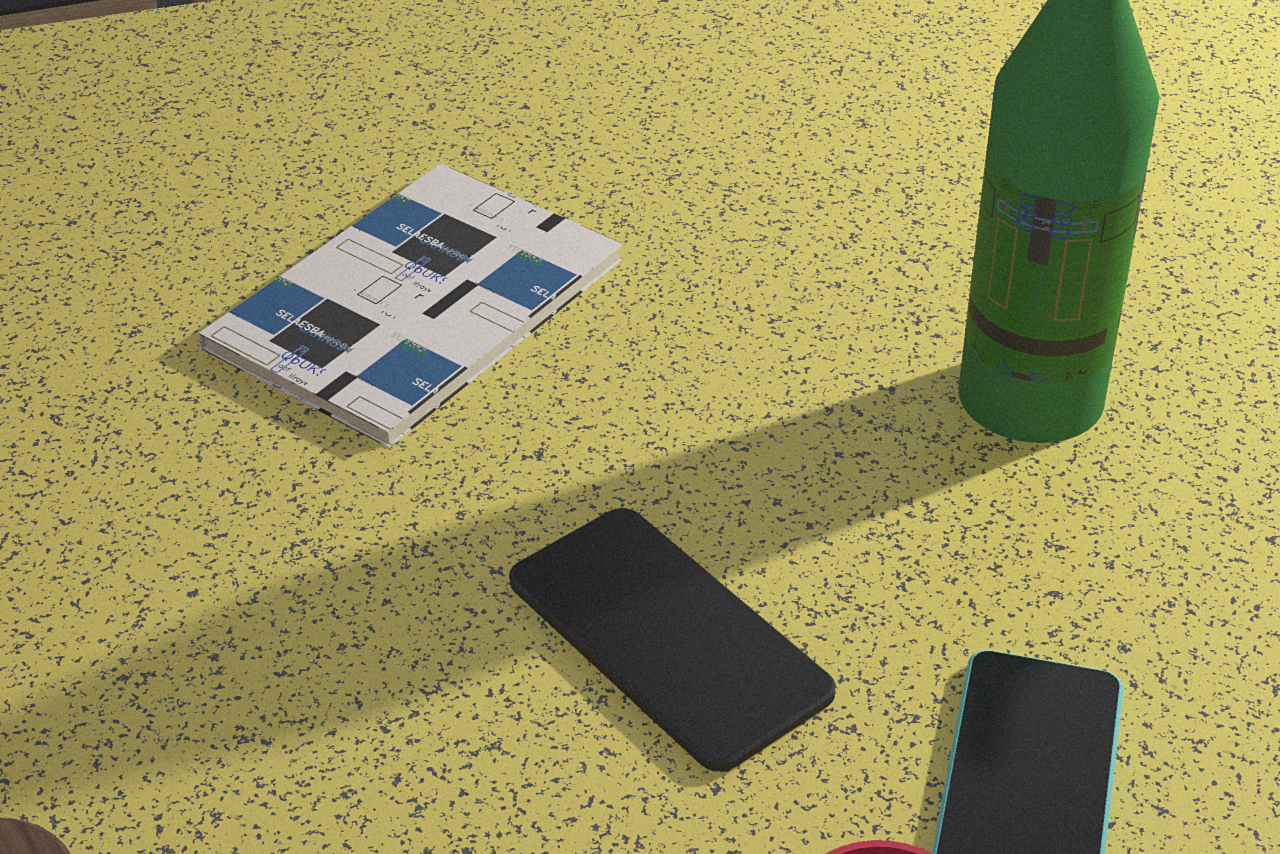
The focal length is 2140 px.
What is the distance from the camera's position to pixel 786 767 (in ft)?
3.060

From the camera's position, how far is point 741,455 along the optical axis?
3.561ft

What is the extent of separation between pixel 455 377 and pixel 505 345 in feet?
0.141

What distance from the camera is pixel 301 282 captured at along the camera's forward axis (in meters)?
1.178

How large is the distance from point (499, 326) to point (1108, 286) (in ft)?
1.059

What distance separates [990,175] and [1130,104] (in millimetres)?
78

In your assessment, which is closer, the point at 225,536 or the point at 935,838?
the point at 935,838

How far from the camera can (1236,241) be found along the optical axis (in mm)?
1219

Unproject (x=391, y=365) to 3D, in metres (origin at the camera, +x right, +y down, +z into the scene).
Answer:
(-0.130, -0.032, 1.123)

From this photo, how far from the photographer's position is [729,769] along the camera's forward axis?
3.049 feet

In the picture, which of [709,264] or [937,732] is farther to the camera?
[709,264]

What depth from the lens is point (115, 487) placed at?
1.071 m

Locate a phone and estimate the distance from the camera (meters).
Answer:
[673, 638], 0.979 meters

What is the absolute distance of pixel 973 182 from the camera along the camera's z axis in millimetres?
1265

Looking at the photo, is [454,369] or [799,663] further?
[454,369]

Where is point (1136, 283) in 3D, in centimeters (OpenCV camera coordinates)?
(27.6, -8.0, 119.1)

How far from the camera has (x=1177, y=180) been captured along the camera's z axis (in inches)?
49.82

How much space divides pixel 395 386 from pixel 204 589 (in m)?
0.158
